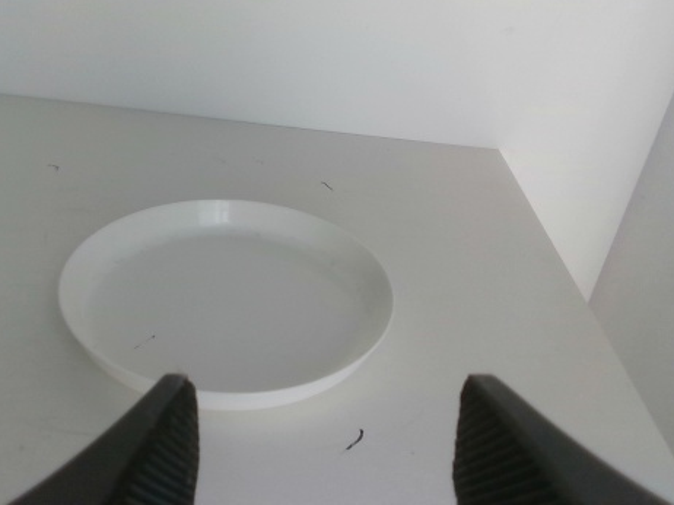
Check the distance from my fingertips to the white bowl seen at column 225, row 302. No need to be exact. -> About 271 mm
